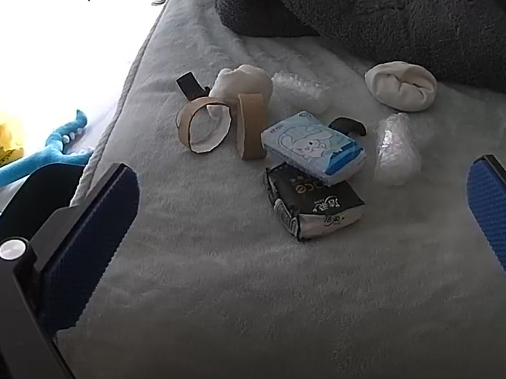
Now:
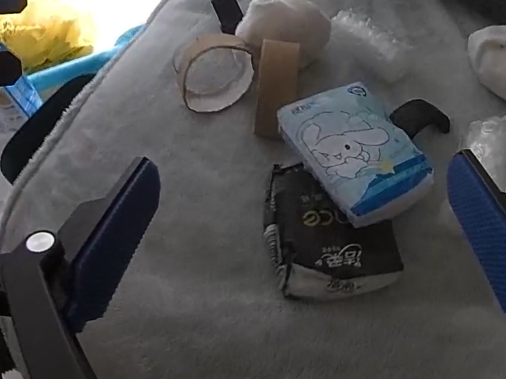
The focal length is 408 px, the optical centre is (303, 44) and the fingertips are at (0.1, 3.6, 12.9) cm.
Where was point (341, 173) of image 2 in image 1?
[312, 156]
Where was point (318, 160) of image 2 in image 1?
[296, 153]
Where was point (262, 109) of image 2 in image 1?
[249, 137]
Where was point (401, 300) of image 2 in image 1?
[368, 227]
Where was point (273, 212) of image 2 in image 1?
[276, 193]
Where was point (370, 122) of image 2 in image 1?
[319, 128]
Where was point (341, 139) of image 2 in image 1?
[306, 140]
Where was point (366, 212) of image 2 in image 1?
[334, 172]
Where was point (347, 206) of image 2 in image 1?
[322, 172]
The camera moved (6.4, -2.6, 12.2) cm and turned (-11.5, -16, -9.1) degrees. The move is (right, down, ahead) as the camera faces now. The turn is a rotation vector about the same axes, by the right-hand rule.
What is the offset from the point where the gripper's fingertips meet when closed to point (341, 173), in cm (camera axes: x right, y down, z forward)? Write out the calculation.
Same point in image 1: (312, 156)
Lens distortion: small
With the camera's turn undone = (312, 156) rotated by (11.5, 16, 9.1) degrees = (415, 83)
Shift in y = 83 − 173 = -90 px
Pixels from centre = 83 − 44 = 39 px
Depth = (focal length × move down − pixels from centre × move ahead) ÷ shift = (408 × (-2.6) − 39 × 12.2) ÷ (-90) = (-1060.8 − 475.8) ÷ (-90) = -1536.6 ÷ (-90) = 17.1 cm
Right of the camera ≈ 1.6 cm
Down from the camera ≈ 5.6 cm
Offset = (right, down, depth) − fingertips = (1.6, 5.6, 17.1) − (0.1, 3.6, 12.9) = (1.5, 2.0, 4.2) cm
Between the fingers? no
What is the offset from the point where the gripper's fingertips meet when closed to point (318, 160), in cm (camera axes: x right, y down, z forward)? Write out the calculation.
Same point in image 1: (296, 153)
Lens distortion: small
With the camera's turn undone = (296, 153) rotated by (11.5, 16, 9.1) degrees = (400, 77)
Shift in y = 77 − 160 = -83 px
Pixels from centre = 77 − 44 = 33 px
Depth = (focal length × move down − pixels from centre × move ahead) ÷ shift = (408 × (-2.6) − 33 × 12.2) ÷ (-83) = (-1060.8 − 402.6) ÷ (-83) = -1463.4 ÷ (-83) = 17.6 cm
Right of the camera = (x − centre x) × depth ÷ focal length = (318 − 303) × 17.6 ÷ 408 = 0.6 cm
Down from the camera = (y − centre y) × depth ÷ focal length = (160 − 44) × 17.6 ÷ 408 = 5.0 cm
Offset = (right, down, depth) − fingertips = (0.6, 5.0, 17.6) − (0.1, 3.6, 12.9) = (0.5, 1.4, 4.7) cm
Between the fingers? no
